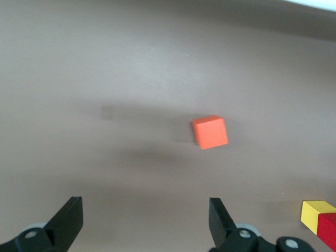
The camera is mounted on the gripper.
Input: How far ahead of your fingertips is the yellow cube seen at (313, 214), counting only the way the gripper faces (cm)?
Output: 26.3 cm
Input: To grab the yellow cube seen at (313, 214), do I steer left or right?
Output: right
